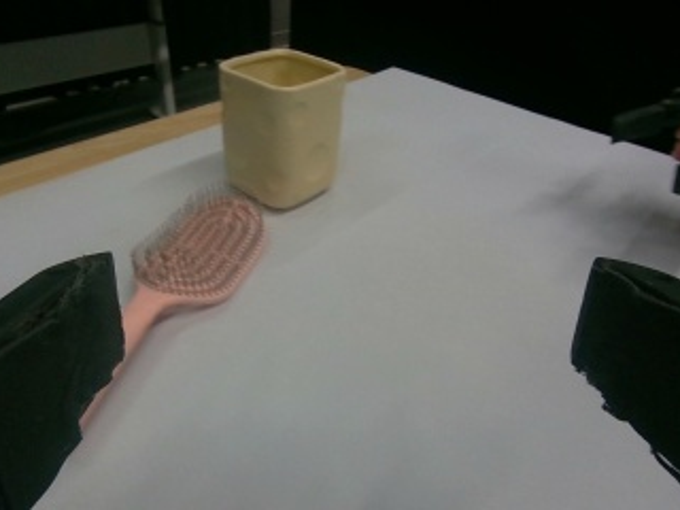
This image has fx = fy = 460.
Please report the distance between the lens and the surface at [545, 151].
(a) 93 cm (b) 158 cm (c) 55 cm (d) 268 cm
Answer: (c)
What depth would a depth sensor at the camera report for the surface at [37, 358]?
(a) 6 cm (b) 12 cm (c) 2 cm (d) 3 cm
Answer: (a)
Okay, how far behind the surface at [24, 460] does the surface at [491, 481] sit?
(a) 9 cm (b) 5 cm (c) 18 cm (d) 33 cm
Answer: (c)
How far does the camera sit from the surface at [86, 71]?
(a) 163 cm (b) 736 cm (c) 1564 cm (d) 346 cm
Answer: (a)
how far is it the surface at [24, 460] to the surface at [491, 481]
(a) 61 cm (b) 23 cm (c) 14 cm (d) 38 cm
Answer: (b)
The surface at [358, 32] and the surface at [173, 52]: which of them is farther from the lens?
(a) the surface at [173, 52] (b) the surface at [358, 32]
Answer: (a)
